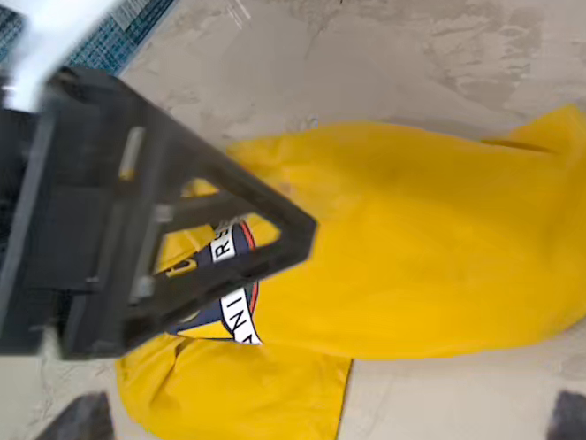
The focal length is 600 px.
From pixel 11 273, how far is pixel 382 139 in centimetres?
31.8

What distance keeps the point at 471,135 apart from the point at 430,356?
0.538 feet

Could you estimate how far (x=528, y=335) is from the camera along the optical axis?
0.342 metres

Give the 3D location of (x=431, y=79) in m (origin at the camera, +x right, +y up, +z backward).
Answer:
(0.119, 0.113, -0.489)

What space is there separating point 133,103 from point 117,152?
1.4 centimetres

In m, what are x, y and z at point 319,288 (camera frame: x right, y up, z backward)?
(0.019, -0.038, -0.404)

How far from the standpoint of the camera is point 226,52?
0.648 m

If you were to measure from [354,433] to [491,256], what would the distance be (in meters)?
0.130

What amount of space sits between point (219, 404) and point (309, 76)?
0.281 m

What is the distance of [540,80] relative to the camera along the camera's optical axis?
1.444 ft

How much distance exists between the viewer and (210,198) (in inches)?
8.07

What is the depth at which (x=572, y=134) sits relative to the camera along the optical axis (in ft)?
1.212

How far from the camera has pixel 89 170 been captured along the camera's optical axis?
0.159 m

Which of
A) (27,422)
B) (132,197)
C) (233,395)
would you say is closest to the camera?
(132,197)

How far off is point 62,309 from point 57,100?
5.3 cm

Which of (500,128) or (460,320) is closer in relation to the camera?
(460,320)

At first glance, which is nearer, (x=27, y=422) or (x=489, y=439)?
(x=489, y=439)

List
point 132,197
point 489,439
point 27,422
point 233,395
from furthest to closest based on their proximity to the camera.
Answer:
1. point 27,422
2. point 233,395
3. point 489,439
4. point 132,197

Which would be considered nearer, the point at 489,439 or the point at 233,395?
the point at 489,439

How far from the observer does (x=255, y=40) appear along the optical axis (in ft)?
2.081

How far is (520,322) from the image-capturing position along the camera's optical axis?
1.126 ft

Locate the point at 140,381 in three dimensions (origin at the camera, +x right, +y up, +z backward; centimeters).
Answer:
(-10.6, -10.1, -46.3)

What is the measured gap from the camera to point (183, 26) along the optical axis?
717 millimetres
